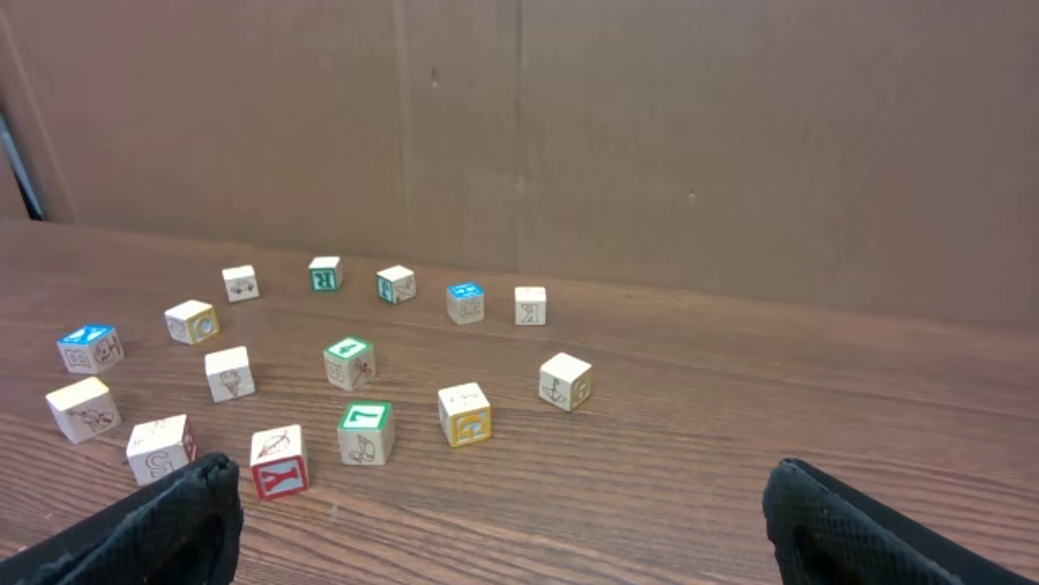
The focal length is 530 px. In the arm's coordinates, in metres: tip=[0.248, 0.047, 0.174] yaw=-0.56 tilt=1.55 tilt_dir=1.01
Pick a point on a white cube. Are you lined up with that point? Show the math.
White cube: at (81, 403)
Going straight down, the gripper lands: below the picture
Gap right in the picture ≈ -0.304 m
Gap up in the picture ≈ 0.224 m
Picture right, in the arm's axes = (cos(yaw), sin(yaw)) = (cos(-0.56), sin(-0.56)) = (0.847, -0.531)
Picture up, in the arm's axes = (-sin(yaw), cos(yaw)) = (0.531, 0.847)
Move = gap right * picture right + gap up * picture up = -0.304 * (0.847, -0.531) + 0.224 * (0.531, 0.847) = (-0.139, 0.351) m
Target = tip + move = (0.248, 0.047) + (-0.139, 0.351) = (0.109, 0.398) m
Distance to move = sqrt((-0.139)^2 + 0.351^2) = 0.378 m
Lined up (within 0.02 m)? 0.378 >= 0.02, so no
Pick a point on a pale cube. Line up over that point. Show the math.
Pale cube: at (366, 424)
Going straight down, the gripper lands: below the picture
Gap right in the picture ≈ -0.098 m
Gap up in the picture ≈ 0.201 m
Picture right, in the arm's axes = (cos(yaw), sin(yaw)) = (cos(-0.56), sin(-0.56)) = (0.847, -0.531)
Picture up, in the arm's axes = (-sin(yaw), cos(yaw)) = (0.531, 0.847)
Move = gap right * picture right + gap up * picture up = -0.098 * (0.847, -0.531) + 0.201 * (0.531, 0.847) = (0.024, 0.222) m
Target = tip + move = (0.248, 0.047) + (0.024, 0.222) = (0.272, 0.269) m
Distance to move = sqrt(0.024^2 + 0.222^2) = 0.223 m
Lined up before the move (within 0.02 m)? 0.223 >= 0.02, so no
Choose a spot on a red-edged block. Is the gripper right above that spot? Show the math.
Red-edged block: at (280, 473)
Going straight down, the gripper lands: below the picture
Gap right in the picture ≈ -0.143 m
Gap up in the picture ≈ 0.169 m
Picture right, in the arm's axes = (cos(yaw), sin(yaw)) = (cos(-0.56), sin(-0.56)) = (0.847, -0.531)
Picture up, in the arm's axes = (-sin(yaw), cos(yaw)) = (0.531, 0.847)
Move = gap right * picture right + gap up * picture up = -0.143 * (0.847, -0.531) + 0.169 * (0.531, 0.847) = (-0.031, 0.219) m
Target = tip + move = (0.248, 0.047) + (-0.031, 0.219) = (0.217, 0.266) m
Distance to move = sqrt((-0.031)^2 + 0.219^2) = 0.221 m
Lined up (within 0.02 m)? 0.221 >= 0.02, so no
